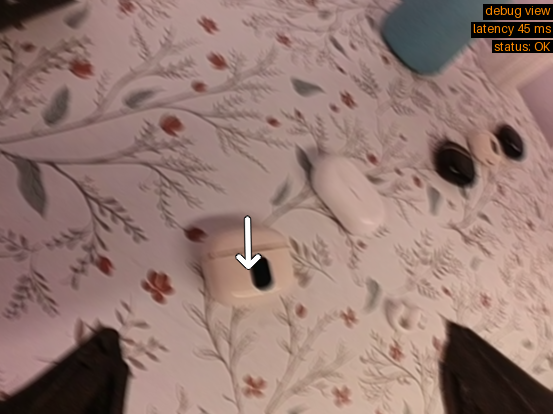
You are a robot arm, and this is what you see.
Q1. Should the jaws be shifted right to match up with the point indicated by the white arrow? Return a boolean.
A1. False

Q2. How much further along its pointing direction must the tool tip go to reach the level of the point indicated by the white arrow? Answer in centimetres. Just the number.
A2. 9.7

